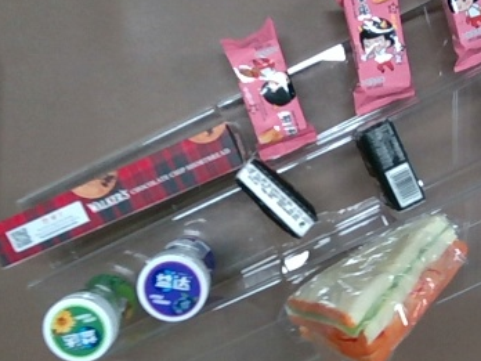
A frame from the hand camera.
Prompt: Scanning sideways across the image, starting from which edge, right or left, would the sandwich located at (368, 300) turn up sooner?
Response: Right

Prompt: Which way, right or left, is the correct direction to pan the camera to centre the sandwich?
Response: Right

